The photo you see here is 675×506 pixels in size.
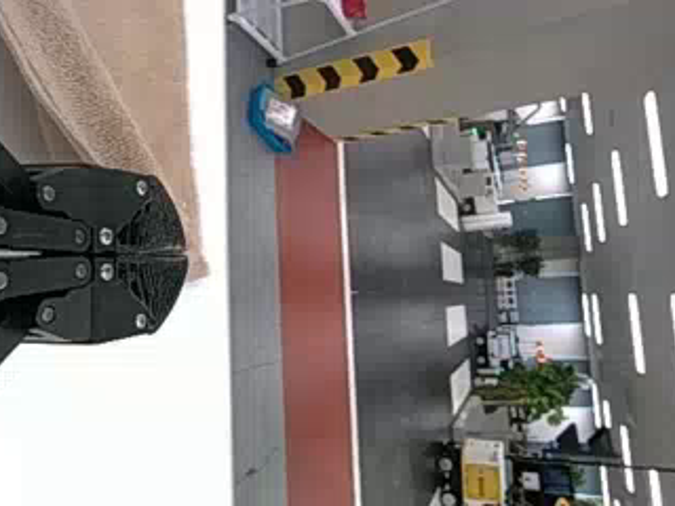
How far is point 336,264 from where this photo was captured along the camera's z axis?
2952mm

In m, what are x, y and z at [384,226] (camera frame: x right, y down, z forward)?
(0.420, -0.235, 4.069)

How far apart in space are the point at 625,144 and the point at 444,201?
2984 millimetres

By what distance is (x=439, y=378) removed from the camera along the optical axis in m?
5.654

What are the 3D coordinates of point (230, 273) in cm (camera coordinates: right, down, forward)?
(-43.7, 8.2, 188.4)

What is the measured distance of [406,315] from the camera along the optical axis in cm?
446.0

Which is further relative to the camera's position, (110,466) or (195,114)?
(195,114)

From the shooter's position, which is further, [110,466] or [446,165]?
[446,165]

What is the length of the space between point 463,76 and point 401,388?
9.177 ft

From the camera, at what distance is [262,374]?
2.041m

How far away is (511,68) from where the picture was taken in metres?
2.138

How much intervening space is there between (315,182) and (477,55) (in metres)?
1.152

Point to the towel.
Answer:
[123, 95]

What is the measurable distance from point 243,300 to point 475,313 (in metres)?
8.202

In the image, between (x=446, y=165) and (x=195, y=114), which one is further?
(x=446, y=165)

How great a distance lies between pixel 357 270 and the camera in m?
3.326

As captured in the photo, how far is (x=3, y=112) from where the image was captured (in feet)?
0.993

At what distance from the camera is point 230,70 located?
1.993m
